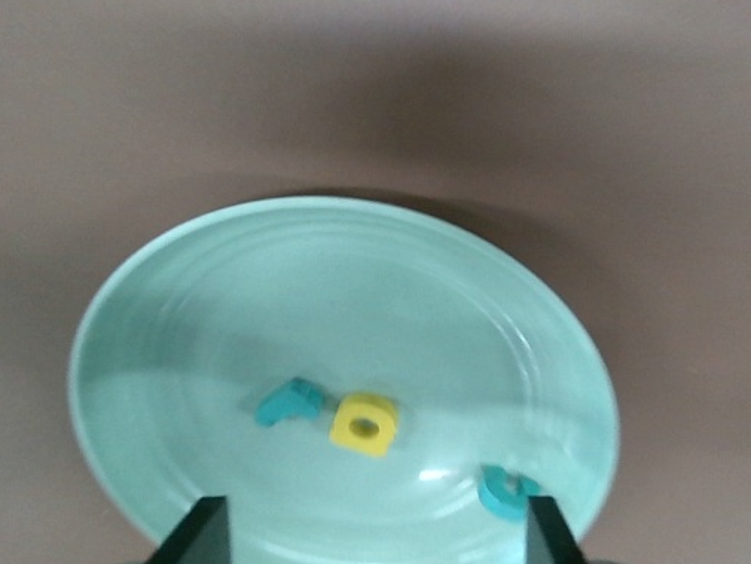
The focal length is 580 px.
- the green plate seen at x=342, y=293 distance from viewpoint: 0.20 m
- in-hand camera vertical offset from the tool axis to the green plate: Up by 0.06 m
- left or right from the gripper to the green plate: Left
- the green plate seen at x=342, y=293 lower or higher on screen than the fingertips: Higher
